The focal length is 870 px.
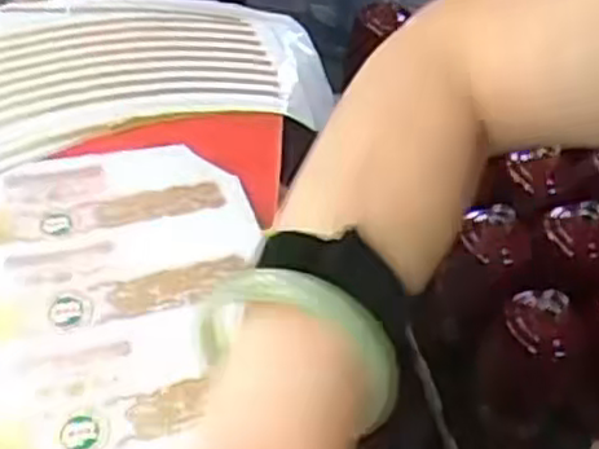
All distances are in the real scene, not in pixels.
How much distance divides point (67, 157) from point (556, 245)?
1.743 ft

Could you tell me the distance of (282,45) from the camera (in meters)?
0.635

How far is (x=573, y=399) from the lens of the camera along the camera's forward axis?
82.7 centimetres

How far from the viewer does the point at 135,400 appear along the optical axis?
0.409 metres

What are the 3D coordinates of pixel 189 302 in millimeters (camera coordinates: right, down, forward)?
(-56, 39, 448)

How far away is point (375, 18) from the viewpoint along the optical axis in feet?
3.684

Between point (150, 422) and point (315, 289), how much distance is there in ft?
0.461

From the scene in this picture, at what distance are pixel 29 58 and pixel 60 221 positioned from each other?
0.536 ft

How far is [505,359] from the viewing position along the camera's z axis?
817 millimetres

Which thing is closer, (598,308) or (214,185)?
(214,185)

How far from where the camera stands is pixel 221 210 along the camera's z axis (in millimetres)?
500

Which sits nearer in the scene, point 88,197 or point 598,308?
point 88,197

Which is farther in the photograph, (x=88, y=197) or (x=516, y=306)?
(x=516, y=306)

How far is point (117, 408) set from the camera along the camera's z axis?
406mm

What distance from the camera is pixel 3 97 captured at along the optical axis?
560 mm

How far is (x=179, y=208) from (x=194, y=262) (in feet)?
0.153

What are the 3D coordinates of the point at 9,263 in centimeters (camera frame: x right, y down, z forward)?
(-15.2, 2.0, 45.7)

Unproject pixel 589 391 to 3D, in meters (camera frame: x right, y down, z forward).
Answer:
(0.269, 0.153, 0.828)

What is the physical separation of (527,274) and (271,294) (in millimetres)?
608

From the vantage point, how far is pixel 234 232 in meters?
0.485

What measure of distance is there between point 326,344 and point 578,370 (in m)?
0.585
